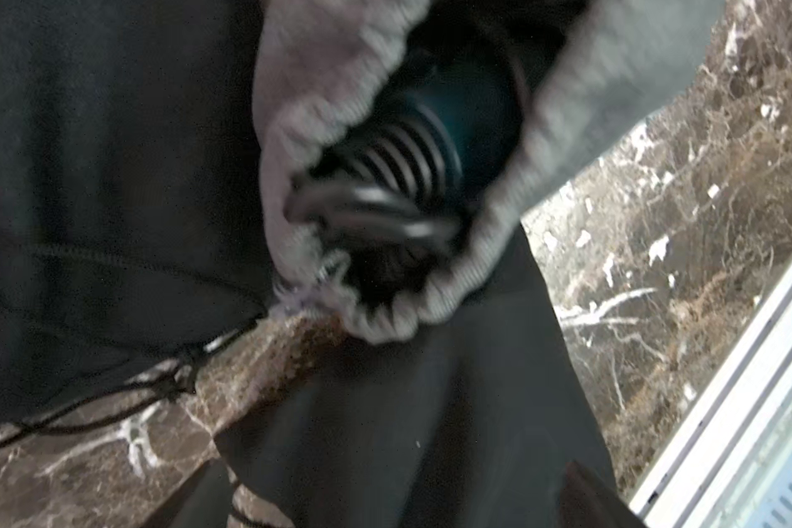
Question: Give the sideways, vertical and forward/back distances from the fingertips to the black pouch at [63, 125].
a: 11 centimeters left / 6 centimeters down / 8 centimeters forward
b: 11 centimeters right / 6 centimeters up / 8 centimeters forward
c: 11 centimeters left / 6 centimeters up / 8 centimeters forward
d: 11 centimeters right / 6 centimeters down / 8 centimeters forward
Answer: c

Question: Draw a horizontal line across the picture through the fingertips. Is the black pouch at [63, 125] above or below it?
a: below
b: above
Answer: b

